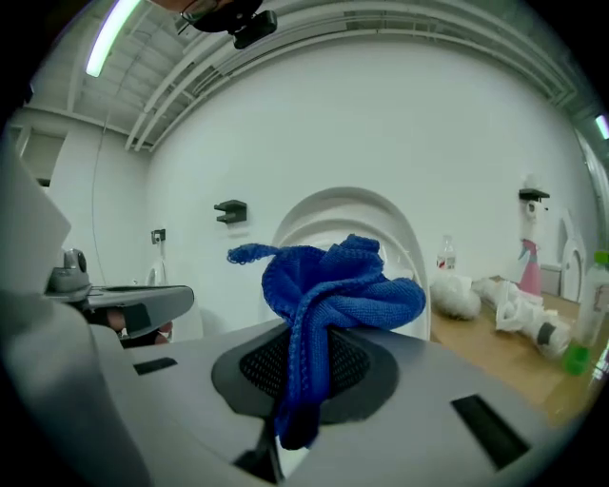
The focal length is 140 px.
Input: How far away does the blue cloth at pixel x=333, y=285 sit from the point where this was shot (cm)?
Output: Its depth is about 9.1 cm.
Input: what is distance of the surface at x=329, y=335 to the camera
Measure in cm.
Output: About 8.6 cm from the camera.
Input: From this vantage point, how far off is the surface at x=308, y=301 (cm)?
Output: The camera is 8.9 cm from the surface at x=308, y=301.
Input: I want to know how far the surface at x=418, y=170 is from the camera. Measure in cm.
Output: Depth: 52.2 cm.
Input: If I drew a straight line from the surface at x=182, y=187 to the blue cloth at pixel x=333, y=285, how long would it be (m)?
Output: 1.669 m or so.
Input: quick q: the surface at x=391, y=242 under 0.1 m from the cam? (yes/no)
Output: No
